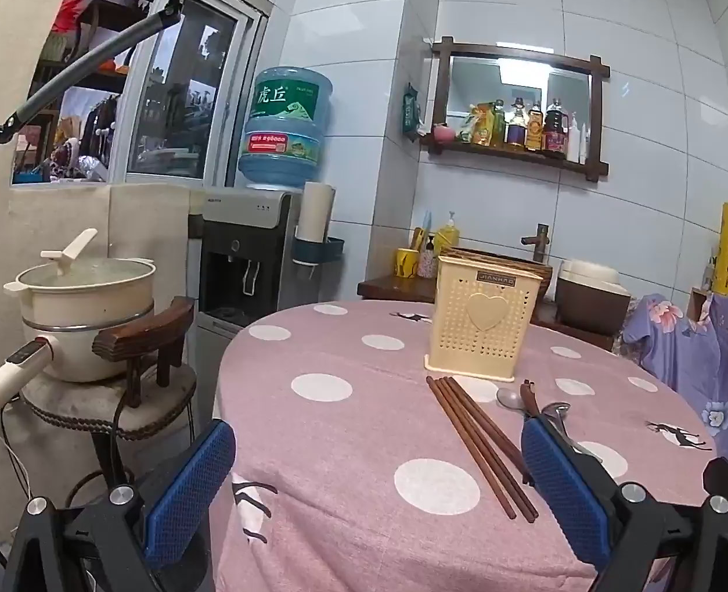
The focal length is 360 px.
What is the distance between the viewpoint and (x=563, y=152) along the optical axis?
1.091 meters

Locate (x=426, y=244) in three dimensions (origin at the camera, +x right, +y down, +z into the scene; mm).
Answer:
(244, -203, 1381)

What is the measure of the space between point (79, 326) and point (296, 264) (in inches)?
27.43

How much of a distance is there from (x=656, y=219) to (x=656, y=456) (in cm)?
125.2

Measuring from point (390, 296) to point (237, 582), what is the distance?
91.7cm

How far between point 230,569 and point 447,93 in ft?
5.308

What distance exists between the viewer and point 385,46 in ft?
3.321

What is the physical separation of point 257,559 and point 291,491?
0.209ft

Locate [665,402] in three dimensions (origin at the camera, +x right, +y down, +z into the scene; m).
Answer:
(0.502, 0.169, 0.414)

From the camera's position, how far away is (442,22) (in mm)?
1268

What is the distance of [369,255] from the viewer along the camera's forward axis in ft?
3.826

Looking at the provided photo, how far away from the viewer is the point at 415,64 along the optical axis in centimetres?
117.4

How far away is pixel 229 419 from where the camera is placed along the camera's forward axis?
30.5 centimetres

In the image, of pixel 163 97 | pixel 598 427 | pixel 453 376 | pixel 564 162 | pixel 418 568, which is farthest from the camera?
pixel 564 162

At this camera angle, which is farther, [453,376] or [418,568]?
[453,376]

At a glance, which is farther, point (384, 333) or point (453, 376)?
point (384, 333)

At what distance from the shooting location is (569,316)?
34.19 inches

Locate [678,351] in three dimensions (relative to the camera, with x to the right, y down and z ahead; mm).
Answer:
(859, 137, 679)

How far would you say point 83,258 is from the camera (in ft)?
2.288

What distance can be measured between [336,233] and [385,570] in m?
1.088

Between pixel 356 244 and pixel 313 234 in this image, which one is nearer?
pixel 313 234

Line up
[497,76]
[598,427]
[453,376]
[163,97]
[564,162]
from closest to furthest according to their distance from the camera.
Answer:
1. [598,427]
2. [453,376]
3. [163,97]
4. [564,162]
5. [497,76]

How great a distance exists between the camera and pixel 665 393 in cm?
44.8
